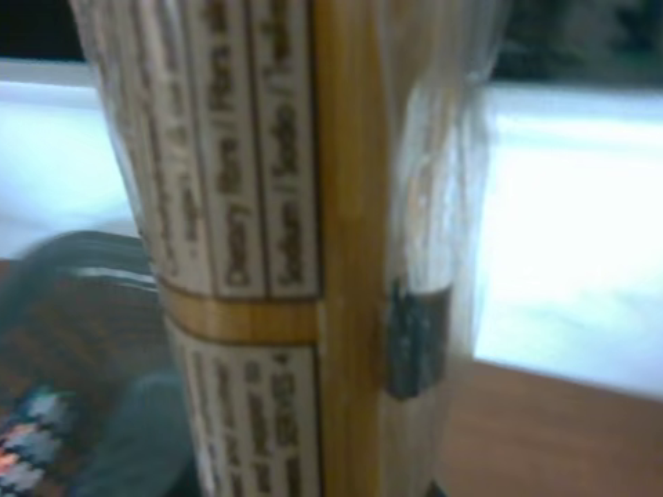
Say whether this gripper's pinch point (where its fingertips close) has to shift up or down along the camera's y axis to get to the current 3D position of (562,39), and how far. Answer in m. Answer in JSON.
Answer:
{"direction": "up", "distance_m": 0.216}

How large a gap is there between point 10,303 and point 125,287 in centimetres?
11.3

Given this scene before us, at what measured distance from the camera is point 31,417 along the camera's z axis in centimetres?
47.2

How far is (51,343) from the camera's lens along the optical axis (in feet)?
1.643

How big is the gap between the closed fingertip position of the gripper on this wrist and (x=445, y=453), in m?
0.538

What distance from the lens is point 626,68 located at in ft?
1.272

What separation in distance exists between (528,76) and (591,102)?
2.20 inches

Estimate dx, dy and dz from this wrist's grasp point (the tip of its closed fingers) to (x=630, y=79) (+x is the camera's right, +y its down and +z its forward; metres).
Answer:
(0.257, -0.178, 0.290)

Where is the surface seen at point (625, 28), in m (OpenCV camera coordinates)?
(0.247, -0.185, 0.382)

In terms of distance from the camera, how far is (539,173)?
42.1cm

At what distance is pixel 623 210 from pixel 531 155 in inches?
4.16

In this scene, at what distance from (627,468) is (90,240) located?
67.1 cm

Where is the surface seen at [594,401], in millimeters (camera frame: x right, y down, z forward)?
(346, 201, 598)

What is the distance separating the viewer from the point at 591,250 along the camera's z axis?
470 millimetres

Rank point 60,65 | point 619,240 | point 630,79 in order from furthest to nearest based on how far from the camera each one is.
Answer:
point 60,65, point 619,240, point 630,79

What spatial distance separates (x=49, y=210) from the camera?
67.6 cm

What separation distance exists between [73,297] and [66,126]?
0.687 ft

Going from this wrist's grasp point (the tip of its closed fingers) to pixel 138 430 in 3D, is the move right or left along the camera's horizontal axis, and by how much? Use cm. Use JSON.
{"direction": "left", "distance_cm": 24.8}

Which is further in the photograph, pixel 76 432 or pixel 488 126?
pixel 76 432

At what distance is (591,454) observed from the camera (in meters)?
0.554

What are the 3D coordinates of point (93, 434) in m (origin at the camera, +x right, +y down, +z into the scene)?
(-0.304, 0.237, 0.558)

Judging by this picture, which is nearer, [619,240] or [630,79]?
[630,79]

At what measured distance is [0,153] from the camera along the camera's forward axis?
1.987 ft

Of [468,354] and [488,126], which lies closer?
[488,126]

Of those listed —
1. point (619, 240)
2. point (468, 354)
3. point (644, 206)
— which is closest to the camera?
point (644, 206)

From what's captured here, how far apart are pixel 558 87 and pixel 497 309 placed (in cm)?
28.6

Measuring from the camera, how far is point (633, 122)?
0.375 m
